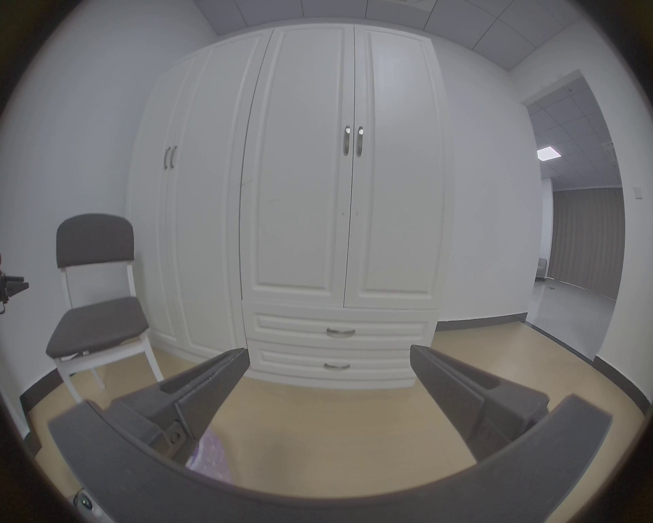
pixel (264,194) camera depth	58.3 cm
farther object (pixel (285,348) | pixel (266,195))	Pixel (285,348)
sensor-to-pixel (411,218) distance	58.0 cm
viewer distance to pixel (241,397)	62.1 cm
